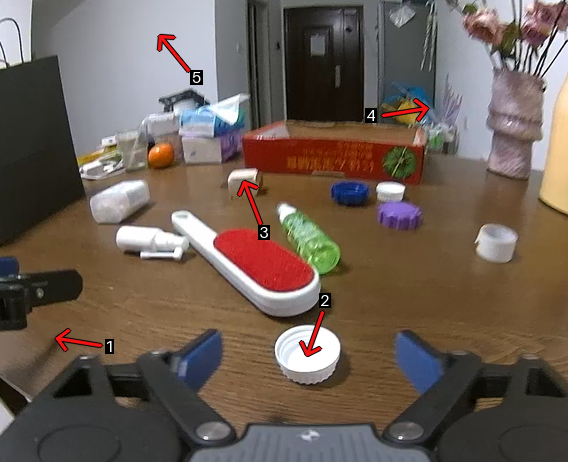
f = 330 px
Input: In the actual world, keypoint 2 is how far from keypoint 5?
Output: ~336.0 cm
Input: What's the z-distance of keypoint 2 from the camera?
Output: ~19.9 cm
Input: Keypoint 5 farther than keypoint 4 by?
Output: ~34.8 cm
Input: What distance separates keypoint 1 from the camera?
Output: ~23.2 cm
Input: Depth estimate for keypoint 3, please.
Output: ~49.3 cm
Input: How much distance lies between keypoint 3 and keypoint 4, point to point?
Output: ~230.8 cm
